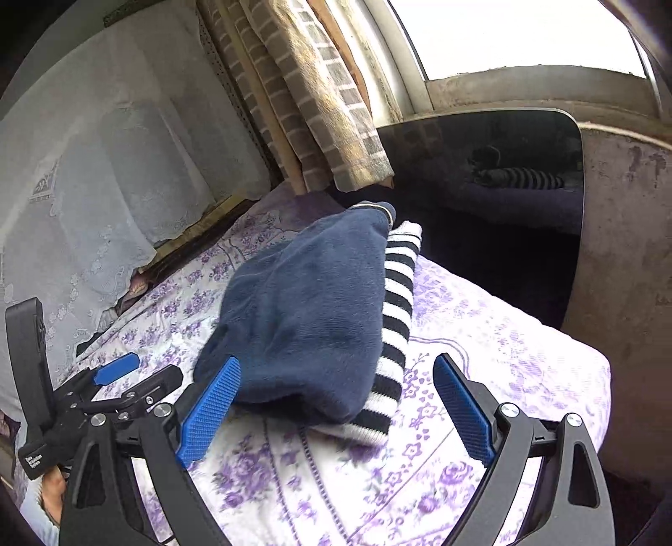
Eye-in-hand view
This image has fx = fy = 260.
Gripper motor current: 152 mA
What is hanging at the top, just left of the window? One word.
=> Curtain
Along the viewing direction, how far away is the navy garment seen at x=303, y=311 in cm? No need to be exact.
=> 19 cm
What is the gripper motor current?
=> The gripper motor current is 152 mA.
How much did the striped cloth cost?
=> I can't tell its price from the photo.
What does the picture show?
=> Gripper jaws with blue pads face a folded navy garment and a black-and-white striped cloth on a purple-flowered sheet, with a dark glossy panel and a window behind.
